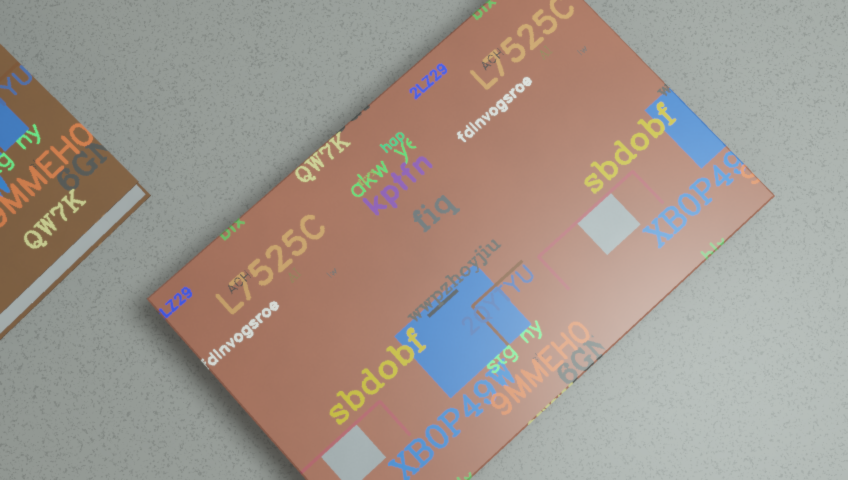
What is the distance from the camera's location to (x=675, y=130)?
62.3 cm

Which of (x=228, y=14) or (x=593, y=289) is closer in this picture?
(x=593, y=289)

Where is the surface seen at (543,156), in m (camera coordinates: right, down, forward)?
(0.053, -0.037, 0.621)

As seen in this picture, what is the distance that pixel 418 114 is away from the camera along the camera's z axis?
24.58 inches

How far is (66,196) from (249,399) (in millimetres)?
120

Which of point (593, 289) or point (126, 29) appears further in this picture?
point (126, 29)

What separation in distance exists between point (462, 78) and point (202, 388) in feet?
0.592

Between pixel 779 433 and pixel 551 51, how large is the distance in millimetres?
198

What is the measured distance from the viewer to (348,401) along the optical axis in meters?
0.601

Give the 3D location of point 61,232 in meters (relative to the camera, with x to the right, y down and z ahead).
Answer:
(-0.157, -0.003, 0.611)

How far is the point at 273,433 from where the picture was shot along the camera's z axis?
599 millimetres

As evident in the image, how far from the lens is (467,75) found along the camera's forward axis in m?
0.628

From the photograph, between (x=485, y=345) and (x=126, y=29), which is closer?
(x=485, y=345)

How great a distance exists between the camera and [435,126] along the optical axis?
0.623m

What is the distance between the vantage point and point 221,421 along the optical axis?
0.625 meters

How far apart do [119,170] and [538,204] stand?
0.184 metres

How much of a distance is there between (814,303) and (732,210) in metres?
0.061

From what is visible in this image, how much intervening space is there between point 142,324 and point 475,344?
151mm

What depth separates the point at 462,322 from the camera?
607 millimetres

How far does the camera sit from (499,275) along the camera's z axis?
0.611 m

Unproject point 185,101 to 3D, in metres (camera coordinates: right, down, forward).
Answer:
(-0.110, -0.064, 0.652)
